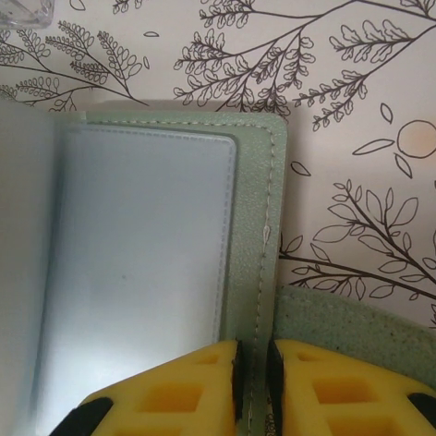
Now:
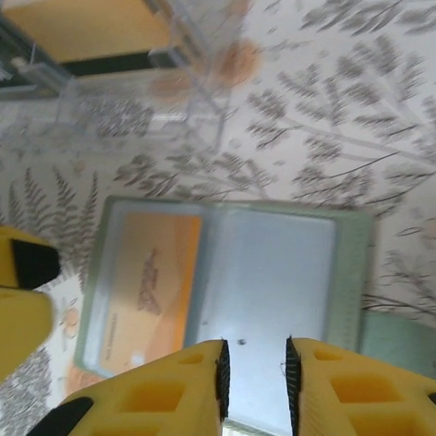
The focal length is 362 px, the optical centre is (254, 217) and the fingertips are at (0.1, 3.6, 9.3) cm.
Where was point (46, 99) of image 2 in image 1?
out of view
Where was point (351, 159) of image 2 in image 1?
[272, 19]
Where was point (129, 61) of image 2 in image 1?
out of view
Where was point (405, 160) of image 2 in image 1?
[365, 14]
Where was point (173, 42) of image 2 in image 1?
out of view
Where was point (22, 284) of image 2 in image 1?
out of view
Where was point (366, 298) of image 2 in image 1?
[297, 265]
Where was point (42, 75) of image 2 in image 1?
out of view
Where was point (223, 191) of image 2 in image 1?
[64, 91]
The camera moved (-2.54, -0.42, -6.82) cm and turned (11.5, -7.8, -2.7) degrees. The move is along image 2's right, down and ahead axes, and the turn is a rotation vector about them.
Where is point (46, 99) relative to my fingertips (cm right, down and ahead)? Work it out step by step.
Match in image 1: out of view, so can't triangulate
Depth ≈ 23.4 cm
Right of the camera ≈ -13.6 cm
Down from the camera ≈ -7.8 cm
Offset = (right, down, depth) - fingertips = (-13.6, -7.8, 23.4) - (0.1, 3.6, 9.3) = (-13.7, -11.4, 14.1) cm
Would the fingertips close on that exact spot? no
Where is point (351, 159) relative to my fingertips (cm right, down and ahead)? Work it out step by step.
Match in image 1: (272, 19)
Lens distortion: small
Without the rotation = (272, 19) rotated by (-11.5, 7.8, 2.7) degrees = (326, 105)
Disparity in y = 105 - 159 = -54 px
Pixels from centre = 105 - 217 = -112 px
Depth = (focal length × move down - pixels from centre × move ahead) / disparity = (362 × (-0.42) - (-112) × (-6.82)) / (-54) = (-152.04 - 763.84) / (-54) = -915.88 / (-54) = 17.0 cm
Right of the camera = (x - centre x) × depth / focal length = (351 - 254) × 17.0 / 362 = 4.6 cm
Down from the camera = (y - centre y) × depth / focal length = (159 - 217) × 17.0 / 362 = -2.7 cm
Offset = (right, down, depth) - fingertips = (4.6, -2.7, 17.0) - (0.1, 3.6, 9.3) = (4.5, -6.3, 7.7) cm
Would the fingertips close on that exact spot? no
